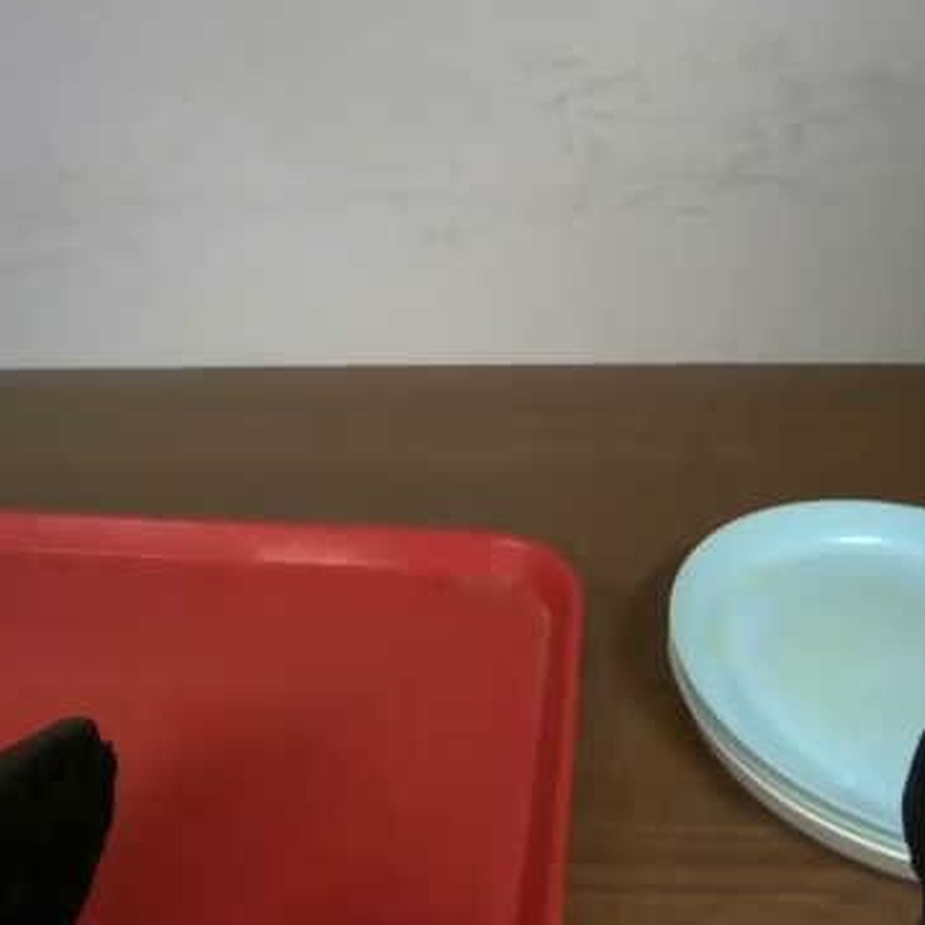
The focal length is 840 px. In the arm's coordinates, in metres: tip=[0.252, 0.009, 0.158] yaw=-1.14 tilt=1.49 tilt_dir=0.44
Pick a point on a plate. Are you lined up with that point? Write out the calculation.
Plate: at (880, 620)
Going straight down, the gripper lands: below the image
Gap right in the image ≈ 0.153 m
Gap up in the image ≈ 0.213 m
Image right, in the arm's axes = (cos(yaw), sin(yaw)) = (cos(-1.14), sin(-1.14)) = (0.418, -0.909)
Image up, in the arm's axes = (-sin(yaw), cos(yaw)) = (0.909, 0.418)
Move = gap right × image right + gap up × image up = 0.153 × (0.418, -0.909) + 0.213 × (0.909, 0.418) = (0.258, -0.050) m
Target = tip + move = (0.252, 0.009) + (0.258, -0.050) = (0.510, -0.041) m
Length of the move = √(0.258² + (-0.050)²) = 0.263 m
Lined up (within 0.02 m)? 0.263 ≥ 0.02, so no
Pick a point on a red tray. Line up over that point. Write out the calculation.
Red tray: at (319, 671)
Going straight down, the gripper lands: below the image
Gap right in the image ≈ -0.085 m
Gap up in the image ≈ 0.194 m
Image right, in the arm's axes = (cos(yaw), sin(yaw)) = (cos(-1.14), sin(-1.14)) = (0.418, -0.909)
Image up, in the arm's axes = (-sin(yaw), cos(yaw)) = (0.909, 0.418)
Move = gap right × image right + gap up × image up = -0.085 × (0.418, -0.909) + 0.194 × (0.909, 0.418) = (0.141, 0.158) m
Target = tip + move = (0.252, 0.009) + (0.141, 0.158) = (0.393, 0.167) m
Length of the move = √(0.141² + 0.158²) = 0.212 m
Lined up already (within 0.02 m)? 0.212 ≥ 0.02, so no
